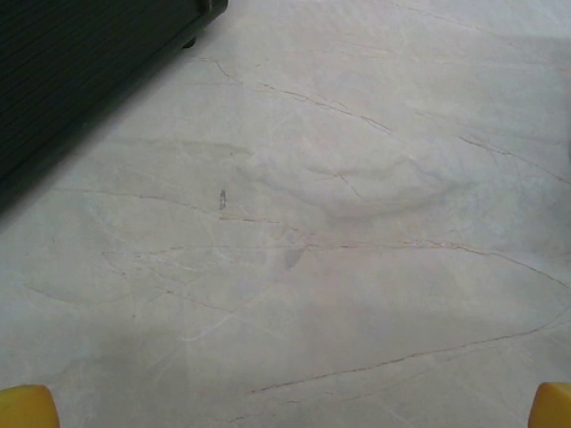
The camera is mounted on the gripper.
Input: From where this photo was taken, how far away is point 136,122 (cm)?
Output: 23.0 centimeters.
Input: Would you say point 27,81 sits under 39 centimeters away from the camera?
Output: Yes.
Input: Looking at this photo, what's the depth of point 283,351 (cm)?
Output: 15.3 centimeters.
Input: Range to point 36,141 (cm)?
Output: 19.3 centimeters.
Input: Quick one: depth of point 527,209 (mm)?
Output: 191 millimeters.
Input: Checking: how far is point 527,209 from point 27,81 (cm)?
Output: 20.2 centimeters.
